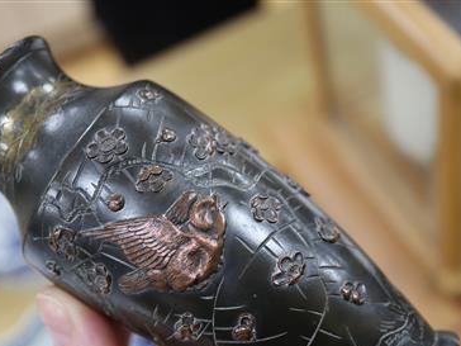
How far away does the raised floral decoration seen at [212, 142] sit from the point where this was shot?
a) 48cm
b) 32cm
b) 32cm
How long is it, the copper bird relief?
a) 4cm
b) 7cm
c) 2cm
a) 4cm
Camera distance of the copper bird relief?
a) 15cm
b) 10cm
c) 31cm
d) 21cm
c) 31cm
